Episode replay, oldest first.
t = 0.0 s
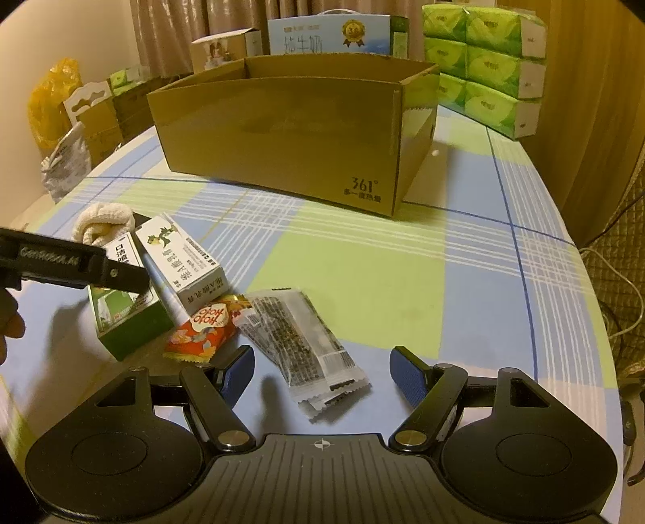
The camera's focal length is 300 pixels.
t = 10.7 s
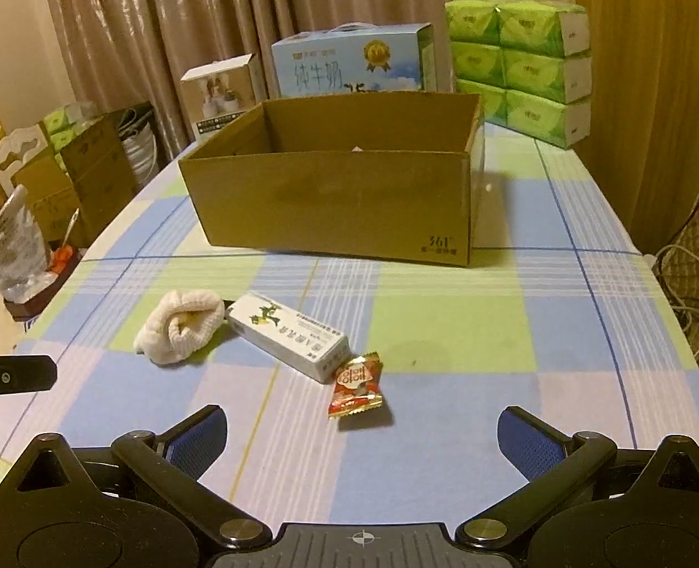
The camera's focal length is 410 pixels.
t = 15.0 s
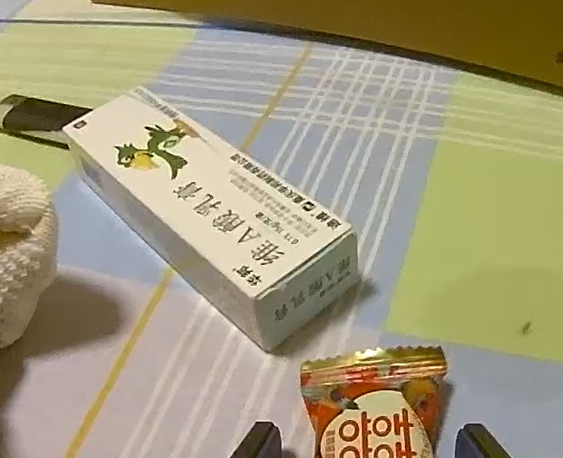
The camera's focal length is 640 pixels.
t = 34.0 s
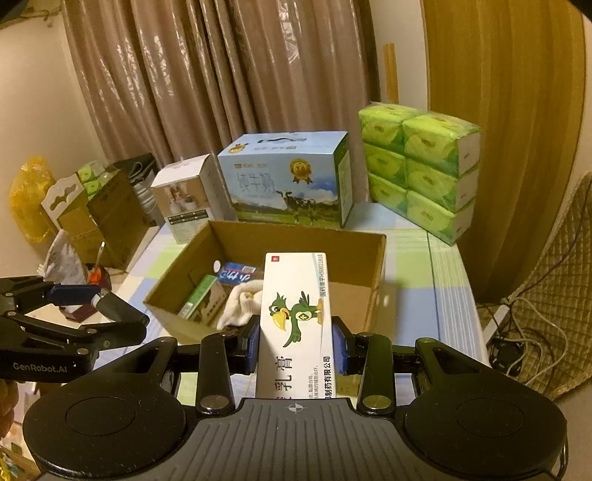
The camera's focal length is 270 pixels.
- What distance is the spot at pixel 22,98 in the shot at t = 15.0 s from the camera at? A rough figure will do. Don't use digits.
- Thirty centimetres
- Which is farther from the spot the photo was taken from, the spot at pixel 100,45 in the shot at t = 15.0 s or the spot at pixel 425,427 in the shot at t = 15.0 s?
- The spot at pixel 100,45 in the shot at t = 15.0 s
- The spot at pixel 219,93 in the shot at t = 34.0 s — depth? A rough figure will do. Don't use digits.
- One hundred twenty-two centimetres
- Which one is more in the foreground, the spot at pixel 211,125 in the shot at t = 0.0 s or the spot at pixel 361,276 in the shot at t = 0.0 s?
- The spot at pixel 361,276 in the shot at t = 0.0 s
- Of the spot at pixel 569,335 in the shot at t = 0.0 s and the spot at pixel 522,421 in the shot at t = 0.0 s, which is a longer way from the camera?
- The spot at pixel 569,335 in the shot at t = 0.0 s
